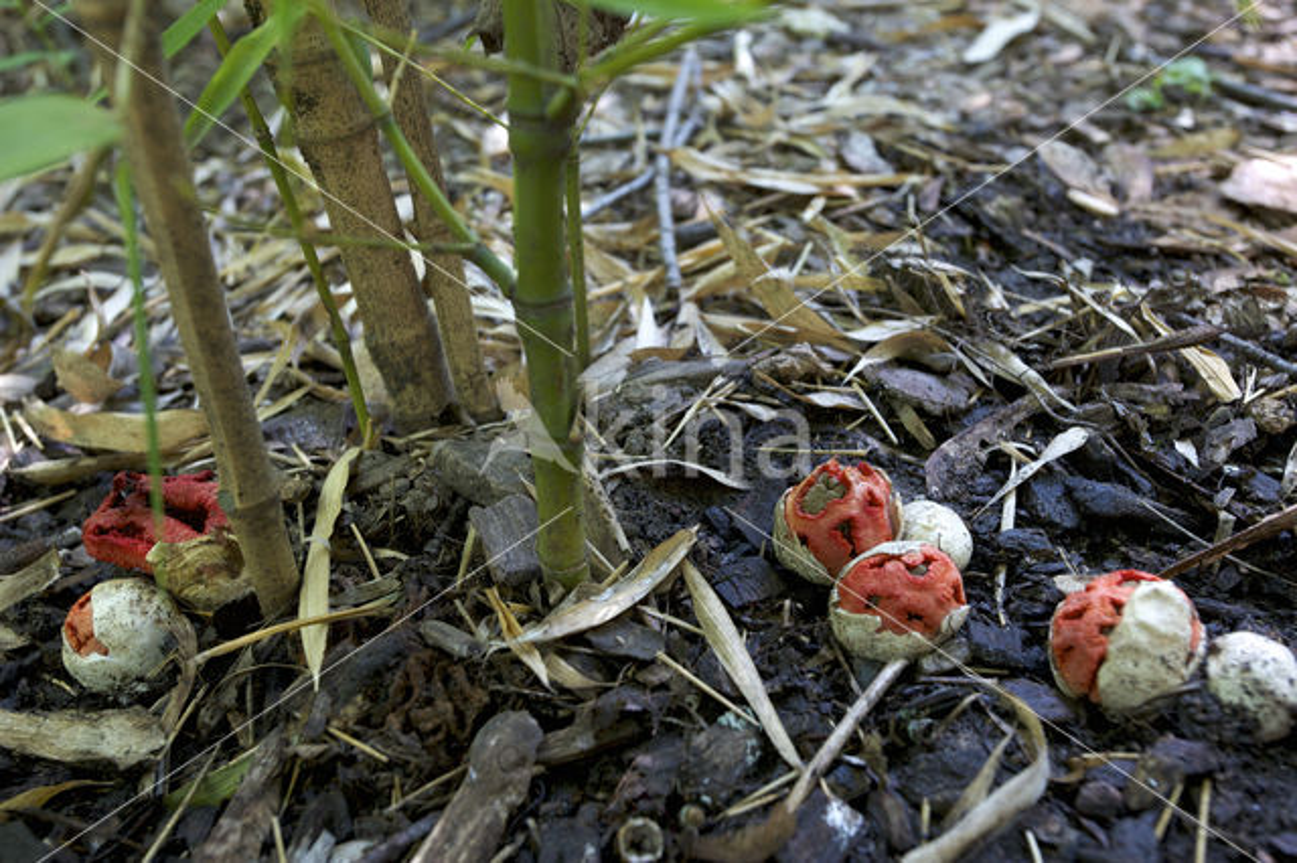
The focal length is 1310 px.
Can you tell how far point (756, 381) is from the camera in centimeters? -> 48.2 cm.
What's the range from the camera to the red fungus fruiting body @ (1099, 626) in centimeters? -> Approximately 35.0 cm.
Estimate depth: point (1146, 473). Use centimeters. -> Approximately 44.1 cm.
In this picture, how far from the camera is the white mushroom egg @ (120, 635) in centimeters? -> Roughly 37.9 cm from the viewpoint.
